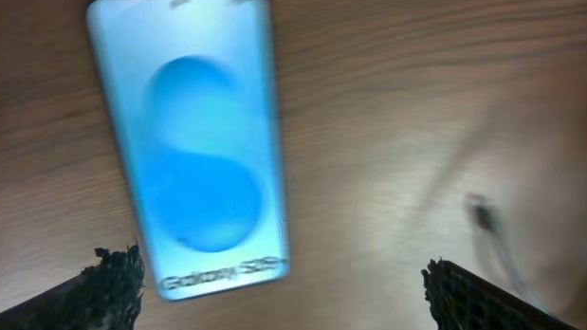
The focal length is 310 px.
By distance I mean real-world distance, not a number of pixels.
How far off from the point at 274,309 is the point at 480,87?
0.198 metres

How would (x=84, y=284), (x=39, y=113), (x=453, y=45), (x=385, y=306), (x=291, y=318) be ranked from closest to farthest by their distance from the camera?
(x=84, y=284), (x=39, y=113), (x=453, y=45), (x=291, y=318), (x=385, y=306)

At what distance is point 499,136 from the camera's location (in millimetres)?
213

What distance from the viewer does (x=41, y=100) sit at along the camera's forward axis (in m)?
0.139

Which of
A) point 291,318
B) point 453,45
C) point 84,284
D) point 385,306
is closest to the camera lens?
point 84,284

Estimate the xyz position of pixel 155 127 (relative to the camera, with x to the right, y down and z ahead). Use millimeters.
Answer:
(-68, -19, 152)

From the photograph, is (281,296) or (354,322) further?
(354,322)

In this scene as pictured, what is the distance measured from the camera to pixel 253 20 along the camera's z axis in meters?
0.151

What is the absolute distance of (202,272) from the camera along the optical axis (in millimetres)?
182

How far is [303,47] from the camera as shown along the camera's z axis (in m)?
0.164

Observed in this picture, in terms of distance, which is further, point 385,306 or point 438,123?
point 385,306

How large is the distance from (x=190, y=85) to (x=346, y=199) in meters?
0.113

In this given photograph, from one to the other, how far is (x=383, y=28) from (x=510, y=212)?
0.576ft

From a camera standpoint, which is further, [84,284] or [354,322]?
[354,322]

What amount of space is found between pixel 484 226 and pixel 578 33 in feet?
0.475

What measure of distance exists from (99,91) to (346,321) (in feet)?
0.703

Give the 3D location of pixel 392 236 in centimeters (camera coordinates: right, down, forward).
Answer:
(6.8, 5.0, 21.3)

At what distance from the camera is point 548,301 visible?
280mm

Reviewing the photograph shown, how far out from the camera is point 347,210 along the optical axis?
19.8 centimetres

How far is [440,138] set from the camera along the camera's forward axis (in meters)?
0.201

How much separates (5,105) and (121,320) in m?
0.118

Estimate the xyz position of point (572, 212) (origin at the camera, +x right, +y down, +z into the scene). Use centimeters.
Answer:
(23.2, 4.0, 25.6)

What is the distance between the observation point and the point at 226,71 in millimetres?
154
